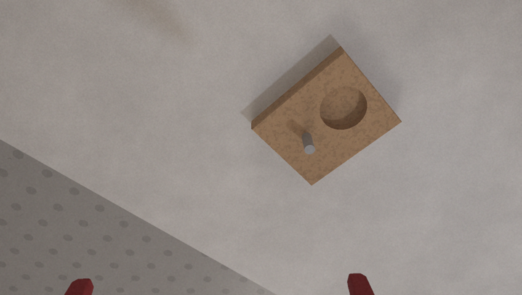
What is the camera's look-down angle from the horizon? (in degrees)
60 deg
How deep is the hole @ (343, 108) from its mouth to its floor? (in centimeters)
0.6 centimeters
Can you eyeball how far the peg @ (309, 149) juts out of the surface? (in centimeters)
1.4 centimeters
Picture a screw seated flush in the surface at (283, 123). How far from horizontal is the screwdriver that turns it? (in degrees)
90 deg
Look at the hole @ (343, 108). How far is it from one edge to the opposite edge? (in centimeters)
2.5 centimeters
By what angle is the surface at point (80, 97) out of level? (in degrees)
0 deg
